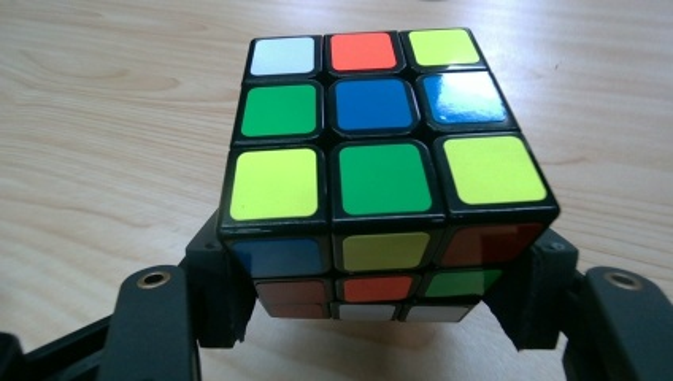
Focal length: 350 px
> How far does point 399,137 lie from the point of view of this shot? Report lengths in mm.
65
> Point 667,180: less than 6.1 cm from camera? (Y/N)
N.
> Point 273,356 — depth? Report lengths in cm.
12.1
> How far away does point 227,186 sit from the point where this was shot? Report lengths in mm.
61
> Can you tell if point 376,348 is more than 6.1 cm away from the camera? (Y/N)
Y.
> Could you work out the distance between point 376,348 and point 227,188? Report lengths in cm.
8.8
